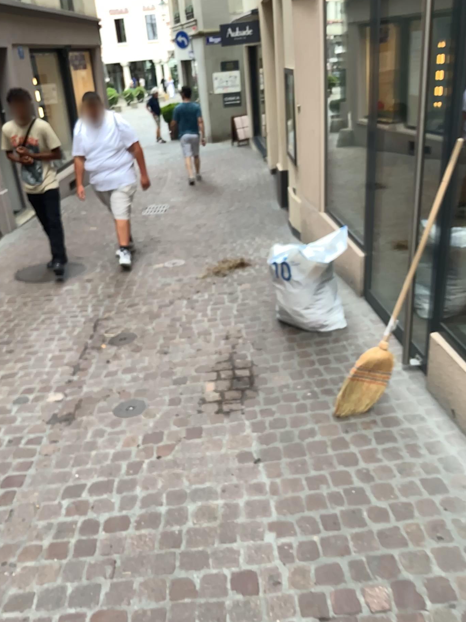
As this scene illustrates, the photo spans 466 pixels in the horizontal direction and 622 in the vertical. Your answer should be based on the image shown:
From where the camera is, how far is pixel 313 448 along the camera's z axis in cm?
249

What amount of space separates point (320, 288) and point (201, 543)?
187 centimetres

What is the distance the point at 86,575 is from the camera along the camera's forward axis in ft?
6.40

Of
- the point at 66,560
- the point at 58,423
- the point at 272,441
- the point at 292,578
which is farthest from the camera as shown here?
the point at 58,423

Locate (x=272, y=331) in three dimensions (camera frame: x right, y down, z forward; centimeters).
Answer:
(26, 14, 365)

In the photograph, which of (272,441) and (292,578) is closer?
(292,578)

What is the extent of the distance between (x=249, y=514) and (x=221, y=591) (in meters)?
0.36

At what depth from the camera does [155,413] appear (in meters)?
2.92

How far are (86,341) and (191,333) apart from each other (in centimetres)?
75

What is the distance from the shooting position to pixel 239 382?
311 centimetres

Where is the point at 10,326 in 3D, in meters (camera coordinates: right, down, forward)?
(-1.72, 0.12, 4.23)

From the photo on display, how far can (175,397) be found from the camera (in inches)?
120

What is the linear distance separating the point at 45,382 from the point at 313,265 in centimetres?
179

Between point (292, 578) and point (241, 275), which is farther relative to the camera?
point (241, 275)

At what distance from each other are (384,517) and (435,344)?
1.01 meters

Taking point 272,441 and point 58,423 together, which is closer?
point 272,441

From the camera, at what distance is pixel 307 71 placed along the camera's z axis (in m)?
4.67

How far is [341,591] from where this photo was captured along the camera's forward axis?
1.80m

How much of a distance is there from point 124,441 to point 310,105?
3339 millimetres

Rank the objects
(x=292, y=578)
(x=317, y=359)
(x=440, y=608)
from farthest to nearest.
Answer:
(x=317, y=359), (x=292, y=578), (x=440, y=608)

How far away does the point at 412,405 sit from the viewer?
2707 millimetres

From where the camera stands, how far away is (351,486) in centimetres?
224

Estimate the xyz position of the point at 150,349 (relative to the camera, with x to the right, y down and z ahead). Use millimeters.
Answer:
(-551, 256, 3650)
